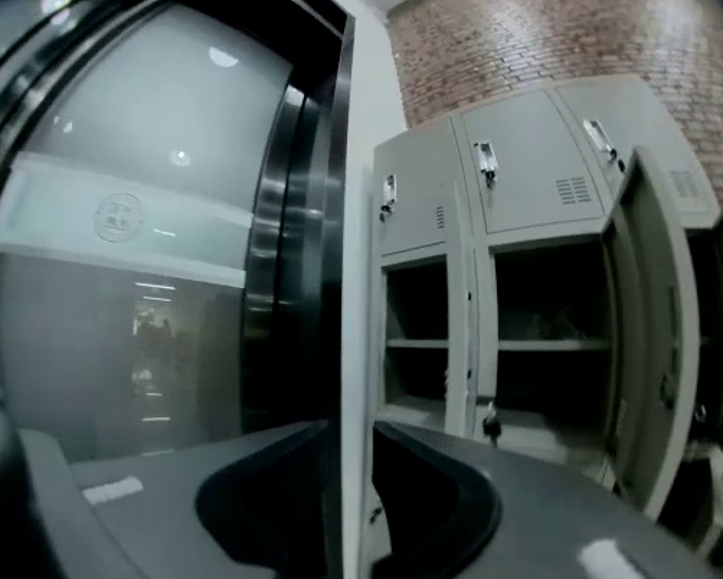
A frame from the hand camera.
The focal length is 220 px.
From the camera, how far is the spot at pixel (481, 133)?
a) 24.1 centimeters b) 11.6 centimeters c) 50.1 centimeters
c
What is the distance between the camera and the spot at pixel (355, 399)?
a) 210.1 centimeters b) 59.3 centimeters c) 137.8 centimeters d) 90.4 centimeters
b
Has the spot at pixel (416, 200) got more than 110 centimeters of space between it and the camera?
a) No b) Yes
a
depth from camera for the spot at pixel (418, 179)
a) 121.5 centimeters b) 61.2 centimeters c) 241.0 centimeters d) 30.9 centimeters
b
